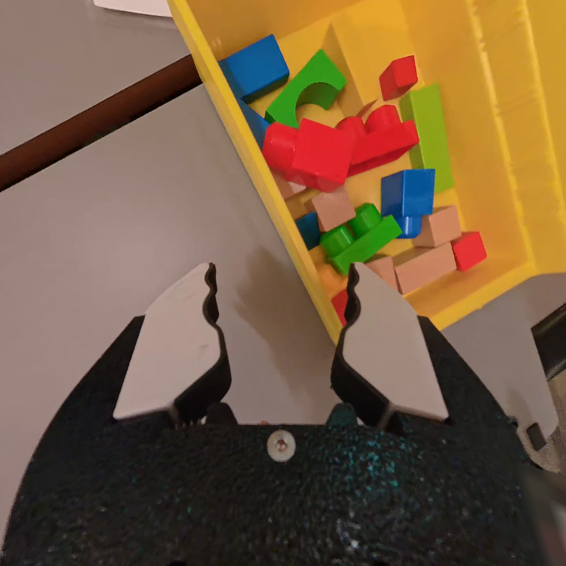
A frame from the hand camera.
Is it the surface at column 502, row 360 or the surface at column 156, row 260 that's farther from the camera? surface at column 502, row 360
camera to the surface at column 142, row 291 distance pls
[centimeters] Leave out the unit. 21.1
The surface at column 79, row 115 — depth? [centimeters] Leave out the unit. 18.1
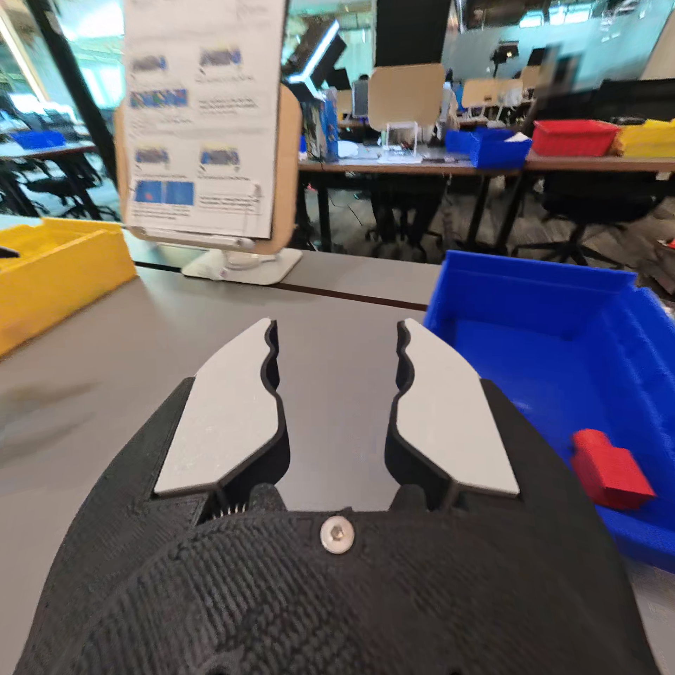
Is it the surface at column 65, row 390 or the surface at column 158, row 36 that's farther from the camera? surface at column 158, row 36
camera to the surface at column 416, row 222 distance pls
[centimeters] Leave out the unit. 199.8
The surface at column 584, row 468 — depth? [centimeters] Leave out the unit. 24.7
